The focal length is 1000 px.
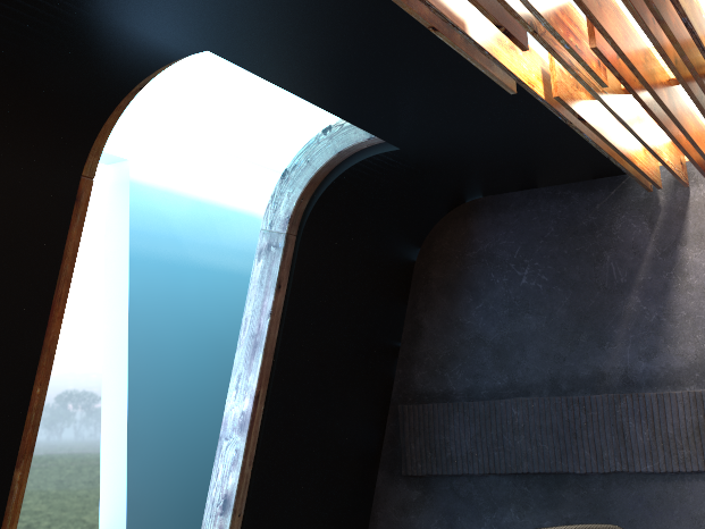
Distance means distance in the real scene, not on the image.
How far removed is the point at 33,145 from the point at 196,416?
10.3 ft

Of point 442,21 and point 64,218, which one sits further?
point 64,218

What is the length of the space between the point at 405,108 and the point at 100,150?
143 cm

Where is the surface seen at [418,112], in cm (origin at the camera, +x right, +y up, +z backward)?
(31, 72, -472)

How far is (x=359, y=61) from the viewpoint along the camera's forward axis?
399 cm

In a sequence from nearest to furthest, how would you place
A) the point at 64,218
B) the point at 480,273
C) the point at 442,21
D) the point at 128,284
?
the point at 442,21, the point at 64,218, the point at 128,284, the point at 480,273

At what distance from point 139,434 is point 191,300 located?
990 millimetres

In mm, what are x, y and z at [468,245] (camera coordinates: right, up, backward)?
(774, 132, -6751)

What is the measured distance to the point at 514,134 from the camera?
518 cm

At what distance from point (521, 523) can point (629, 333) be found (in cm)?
134

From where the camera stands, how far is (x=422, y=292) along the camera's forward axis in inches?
270

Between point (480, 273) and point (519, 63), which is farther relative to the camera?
point (480, 273)

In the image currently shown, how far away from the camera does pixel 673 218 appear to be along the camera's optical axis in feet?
20.2

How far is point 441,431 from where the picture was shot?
6.67 meters

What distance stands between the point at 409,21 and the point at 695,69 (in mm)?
1199

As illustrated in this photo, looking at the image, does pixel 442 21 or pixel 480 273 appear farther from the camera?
pixel 480 273

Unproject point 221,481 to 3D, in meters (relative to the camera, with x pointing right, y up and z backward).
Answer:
(-0.70, -1.15, -5.48)

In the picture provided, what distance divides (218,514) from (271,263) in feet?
4.44

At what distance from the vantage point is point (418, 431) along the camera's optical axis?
675 cm

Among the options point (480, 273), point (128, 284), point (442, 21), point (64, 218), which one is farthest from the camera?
point (480, 273)

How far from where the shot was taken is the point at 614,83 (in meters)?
4.57

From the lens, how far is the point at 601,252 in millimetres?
6333

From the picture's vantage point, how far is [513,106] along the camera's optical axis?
4.69 m
